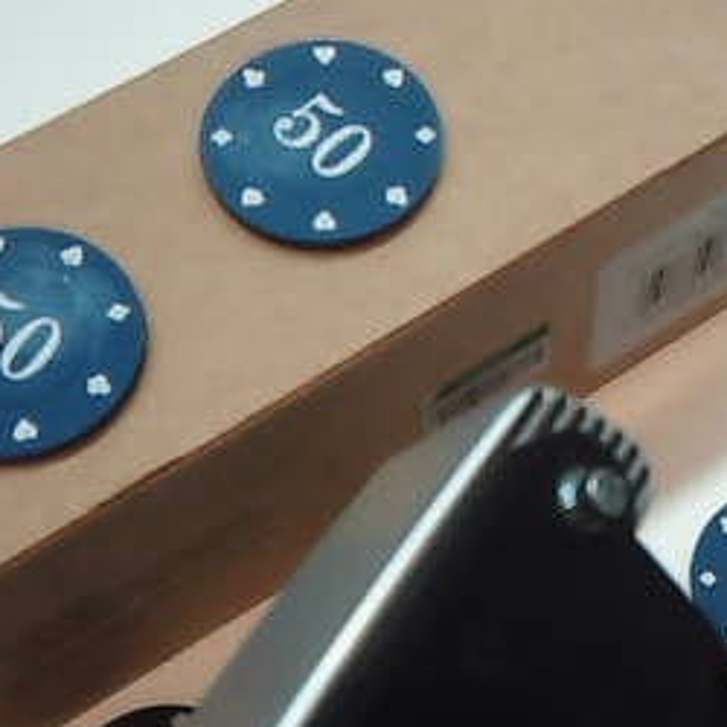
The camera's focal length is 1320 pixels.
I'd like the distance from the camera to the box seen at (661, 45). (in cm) I'd say 22.6 cm.
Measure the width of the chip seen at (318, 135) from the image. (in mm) Approximately 38 mm.
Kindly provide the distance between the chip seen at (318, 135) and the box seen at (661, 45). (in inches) approx 2.4 in
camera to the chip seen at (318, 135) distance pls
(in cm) I'd estimate 21.4 cm.
